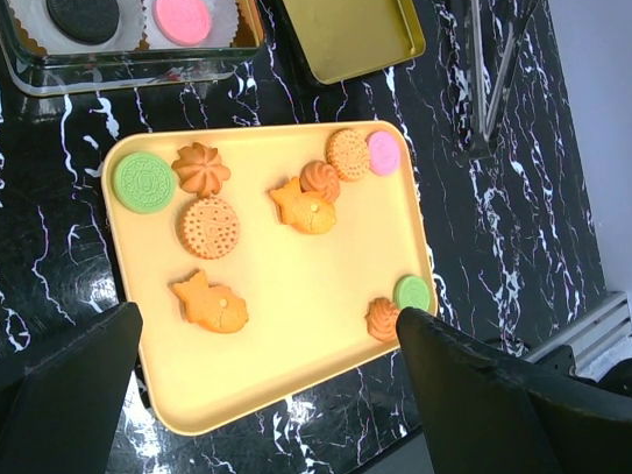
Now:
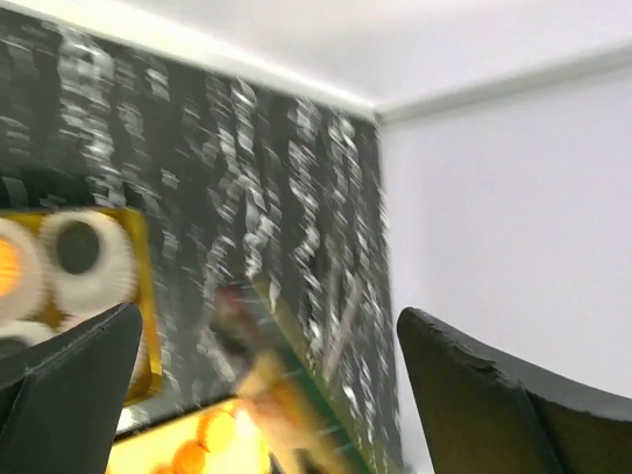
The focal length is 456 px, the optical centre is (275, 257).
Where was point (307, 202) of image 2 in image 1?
out of view
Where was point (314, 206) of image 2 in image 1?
out of view
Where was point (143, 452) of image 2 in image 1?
[259, 152]
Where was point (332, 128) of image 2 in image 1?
out of view
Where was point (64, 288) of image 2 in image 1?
out of view
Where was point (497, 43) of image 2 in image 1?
out of view
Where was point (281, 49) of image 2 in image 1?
out of view
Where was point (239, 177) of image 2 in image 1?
out of view
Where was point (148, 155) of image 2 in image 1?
out of view
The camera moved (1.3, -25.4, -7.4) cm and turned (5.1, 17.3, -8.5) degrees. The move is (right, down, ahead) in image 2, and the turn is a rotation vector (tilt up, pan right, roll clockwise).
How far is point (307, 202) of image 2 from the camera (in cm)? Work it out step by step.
Match in image 1: out of view, so can't triangulate
Depth ≈ 66.9 cm
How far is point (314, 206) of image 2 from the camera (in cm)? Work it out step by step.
Match in image 1: out of view, so can't triangulate
Depth ≈ 68.2 cm
